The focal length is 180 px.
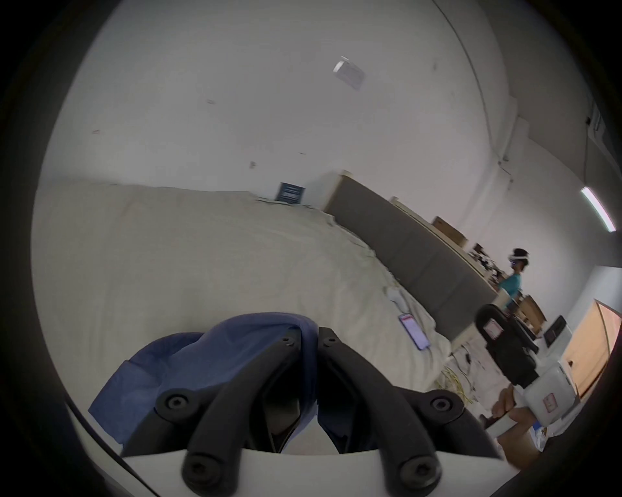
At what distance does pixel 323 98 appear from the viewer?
0.850 meters

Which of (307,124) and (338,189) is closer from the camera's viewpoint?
(307,124)

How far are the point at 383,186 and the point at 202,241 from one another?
1.557 m

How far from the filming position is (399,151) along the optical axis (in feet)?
4.484

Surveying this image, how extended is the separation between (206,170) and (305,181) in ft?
2.096

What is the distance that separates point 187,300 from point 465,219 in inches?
208.78

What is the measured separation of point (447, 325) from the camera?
581 mm

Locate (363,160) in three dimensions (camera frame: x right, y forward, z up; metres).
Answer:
(0.406, 1.281, 0.692)

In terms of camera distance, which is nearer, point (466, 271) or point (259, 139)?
point (466, 271)

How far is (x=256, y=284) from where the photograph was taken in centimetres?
49.0

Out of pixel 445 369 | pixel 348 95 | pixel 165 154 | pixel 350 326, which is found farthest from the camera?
pixel 445 369

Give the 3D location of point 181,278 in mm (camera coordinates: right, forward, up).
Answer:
(-326, 384, -74)

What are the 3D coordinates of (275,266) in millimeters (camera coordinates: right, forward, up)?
(-117, 587, -56)

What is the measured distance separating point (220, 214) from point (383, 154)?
1.326m

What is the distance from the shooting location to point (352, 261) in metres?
0.810

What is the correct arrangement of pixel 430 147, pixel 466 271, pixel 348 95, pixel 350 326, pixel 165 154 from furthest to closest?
pixel 430 147, pixel 348 95, pixel 165 154, pixel 466 271, pixel 350 326

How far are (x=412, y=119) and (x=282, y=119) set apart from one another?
117.6 cm

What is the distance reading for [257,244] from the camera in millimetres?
644

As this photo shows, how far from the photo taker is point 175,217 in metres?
0.553

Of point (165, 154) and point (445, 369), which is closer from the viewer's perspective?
point (165, 154)

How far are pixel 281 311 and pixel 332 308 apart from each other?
0.169m

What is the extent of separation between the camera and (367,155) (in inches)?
50.00

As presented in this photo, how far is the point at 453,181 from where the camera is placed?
85.03 inches
